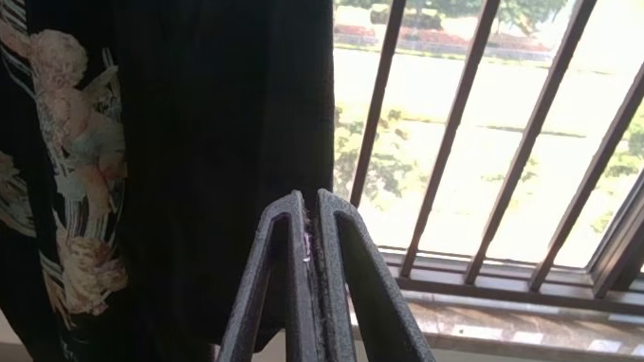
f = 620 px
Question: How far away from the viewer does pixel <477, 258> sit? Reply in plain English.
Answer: The photo places pixel <477, 258> at a depth of 1.22 m.

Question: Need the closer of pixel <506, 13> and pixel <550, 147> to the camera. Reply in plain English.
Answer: Of pixel <506, 13> and pixel <550, 147>, nearest the camera position is pixel <506, 13>.

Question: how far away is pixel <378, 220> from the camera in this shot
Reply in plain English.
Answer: The camera is separated from pixel <378, 220> by 1.21 m.

